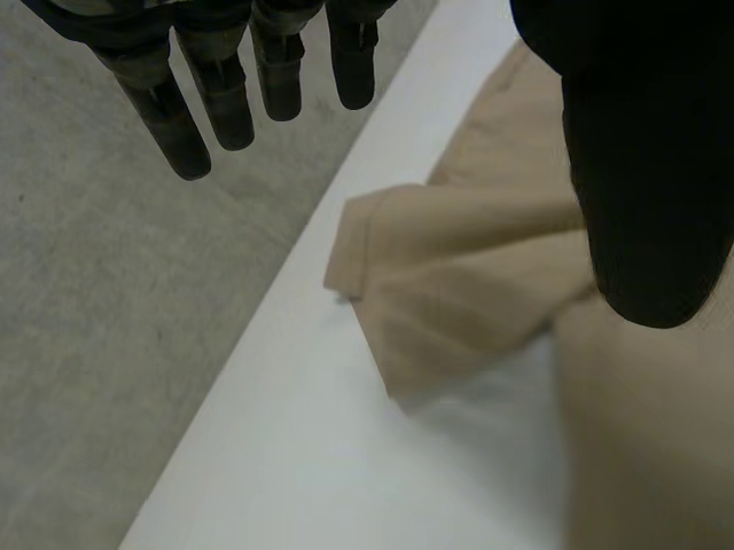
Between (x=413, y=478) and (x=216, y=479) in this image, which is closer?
(x=413, y=478)

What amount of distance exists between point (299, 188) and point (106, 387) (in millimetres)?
387

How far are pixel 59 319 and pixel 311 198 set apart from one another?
1.240 ft

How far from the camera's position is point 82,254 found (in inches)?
21.85

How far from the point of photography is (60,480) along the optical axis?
0.557 meters

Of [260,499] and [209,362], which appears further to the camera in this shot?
[209,362]

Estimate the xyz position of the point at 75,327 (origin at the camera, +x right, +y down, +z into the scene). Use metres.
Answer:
(-0.364, 0.060, 0.556)

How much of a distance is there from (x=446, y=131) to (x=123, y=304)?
0.462m

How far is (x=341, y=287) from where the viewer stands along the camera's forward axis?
49.3 centimetres

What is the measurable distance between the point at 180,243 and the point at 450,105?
399 mm

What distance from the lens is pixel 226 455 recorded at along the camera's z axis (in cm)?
50.9

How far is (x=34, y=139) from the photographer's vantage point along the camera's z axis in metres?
0.523

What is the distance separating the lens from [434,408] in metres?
0.321

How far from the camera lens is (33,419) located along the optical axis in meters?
0.539

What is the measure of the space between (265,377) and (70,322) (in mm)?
254

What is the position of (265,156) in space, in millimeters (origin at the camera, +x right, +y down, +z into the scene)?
(-153, -183, 672)

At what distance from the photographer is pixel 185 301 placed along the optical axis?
62.3 centimetres

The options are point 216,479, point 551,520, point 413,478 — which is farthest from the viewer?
point 216,479

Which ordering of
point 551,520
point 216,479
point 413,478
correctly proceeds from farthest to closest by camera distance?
point 216,479, point 413,478, point 551,520

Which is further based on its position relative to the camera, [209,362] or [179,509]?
[209,362]

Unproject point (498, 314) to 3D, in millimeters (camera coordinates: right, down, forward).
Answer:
(86, 24, 298)

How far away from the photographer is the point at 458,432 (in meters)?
0.296

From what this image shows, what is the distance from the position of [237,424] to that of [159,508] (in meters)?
0.165
